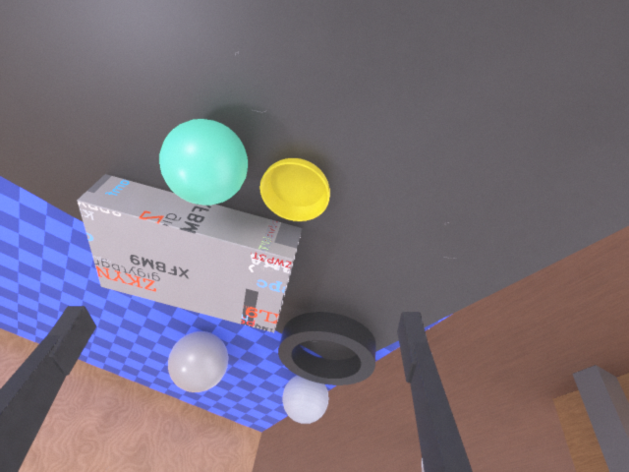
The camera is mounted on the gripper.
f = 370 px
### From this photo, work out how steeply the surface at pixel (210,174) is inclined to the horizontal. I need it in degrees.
35 degrees

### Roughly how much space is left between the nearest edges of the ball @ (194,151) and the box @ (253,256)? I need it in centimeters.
3 centimetres

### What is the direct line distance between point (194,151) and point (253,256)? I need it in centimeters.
10 centimetres

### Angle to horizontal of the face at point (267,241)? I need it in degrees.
90 degrees

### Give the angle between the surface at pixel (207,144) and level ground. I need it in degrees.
62 degrees

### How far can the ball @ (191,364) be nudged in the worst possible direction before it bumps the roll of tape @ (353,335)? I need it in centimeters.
6 centimetres

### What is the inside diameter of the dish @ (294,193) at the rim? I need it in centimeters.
5 centimetres

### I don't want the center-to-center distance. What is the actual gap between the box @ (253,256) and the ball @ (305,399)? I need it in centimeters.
12 centimetres

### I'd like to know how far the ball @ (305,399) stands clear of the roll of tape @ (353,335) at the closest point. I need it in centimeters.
1 centimetre

